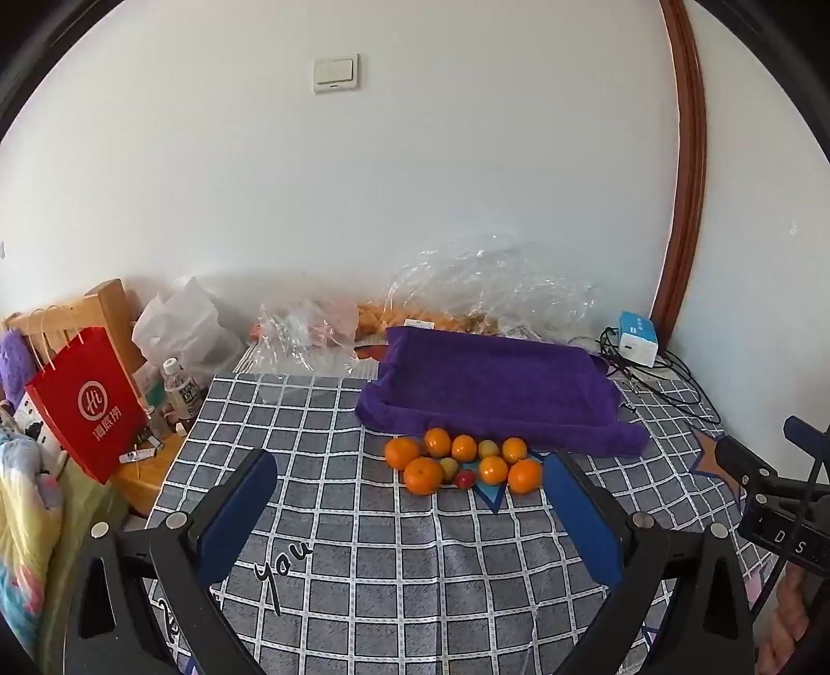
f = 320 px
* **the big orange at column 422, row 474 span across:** 4.2cm
